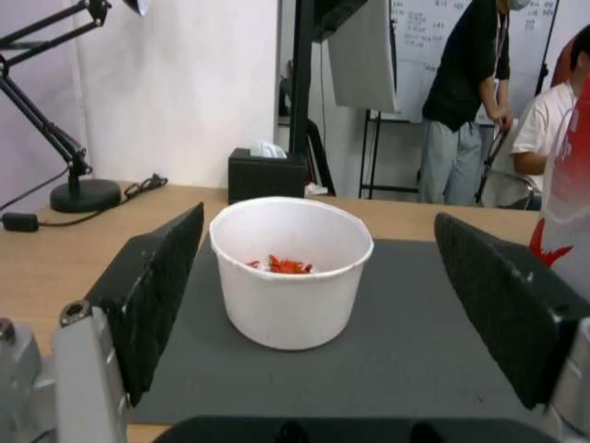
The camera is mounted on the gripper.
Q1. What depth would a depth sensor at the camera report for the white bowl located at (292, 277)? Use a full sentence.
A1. In this image, the depth of the white bowl located at (292, 277) is roughly 0.33 m.

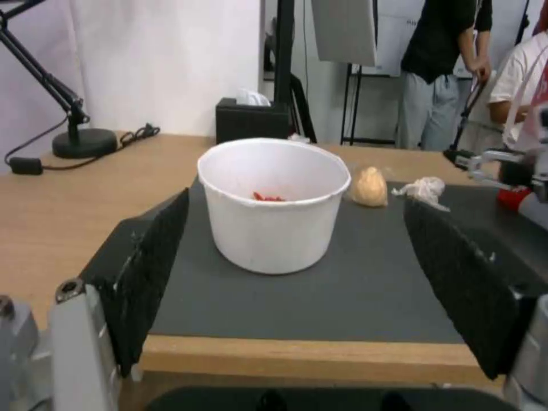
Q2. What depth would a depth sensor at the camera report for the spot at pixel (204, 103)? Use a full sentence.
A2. In this image, the depth of the spot at pixel (204, 103) is roughly 0.85 m.

